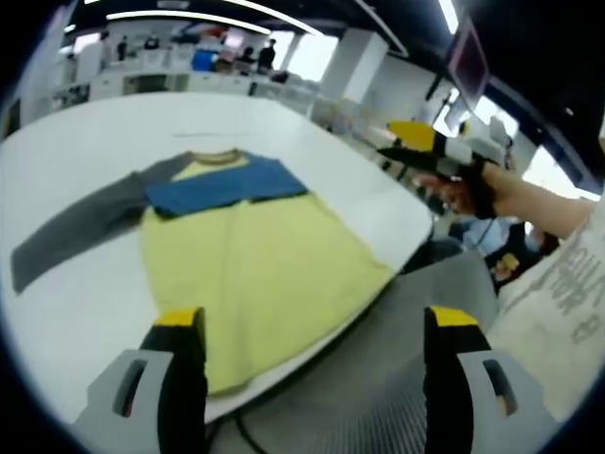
Measure point <275, 106> to the garment at <256, 257>, straight line. [meters] Leave out the unit. -> 1.051
Order point <145, 242> and point <393, 155> by distance to the camera: which is closest? -> point <145, 242>
point <286, 270> vs point <271, 196>, which is further away -> point <271, 196>
